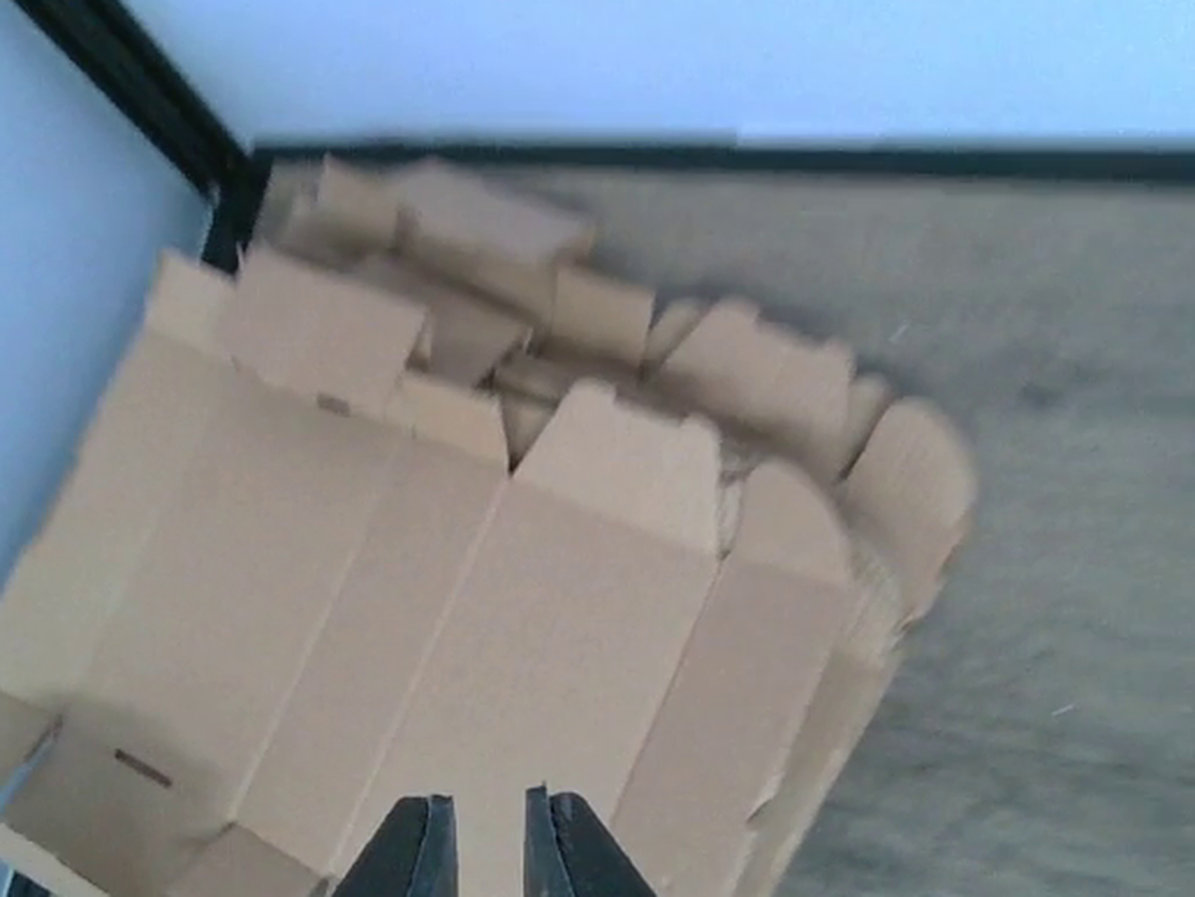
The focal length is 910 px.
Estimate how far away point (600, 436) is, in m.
0.362
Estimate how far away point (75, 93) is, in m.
0.442
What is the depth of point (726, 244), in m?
0.406
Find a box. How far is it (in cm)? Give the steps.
Pixel: (341, 575)
Opposite edges: (91, 431), (809, 817)
Apparent size = √((809 − 91)² + (817 − 431)²) = 815 px
Physical size ≈ 33.8 cm
Depth = focal length × physical size ÷ apparent size = 910 × 33.8 ÷ 815 = 37.7 cm
